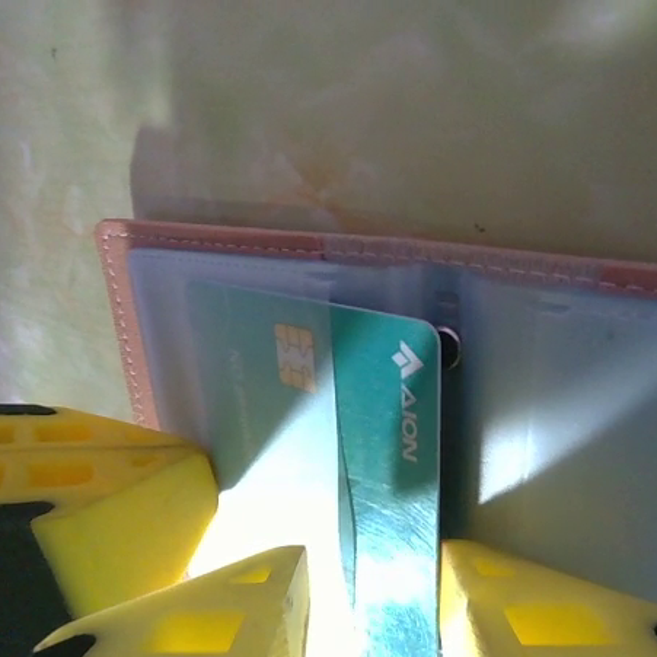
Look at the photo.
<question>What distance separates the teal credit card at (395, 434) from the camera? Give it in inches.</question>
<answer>about 3.4 in</answer>
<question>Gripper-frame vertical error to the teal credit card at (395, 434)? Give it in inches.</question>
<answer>up: 0.9 in</answer>
